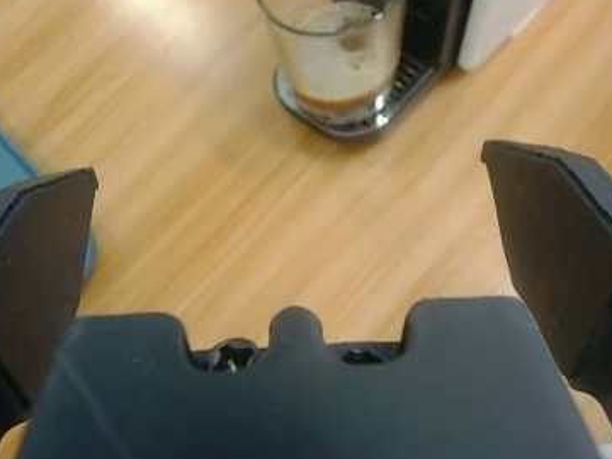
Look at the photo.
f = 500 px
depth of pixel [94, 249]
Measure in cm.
About 31.6 cm from the camera.
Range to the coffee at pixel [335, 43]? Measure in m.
Depth: 0.224 m.
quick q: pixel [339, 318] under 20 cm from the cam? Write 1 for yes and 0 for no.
0
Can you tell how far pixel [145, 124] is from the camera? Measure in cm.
The camera is 34.1 cm from pixel [145, 124].
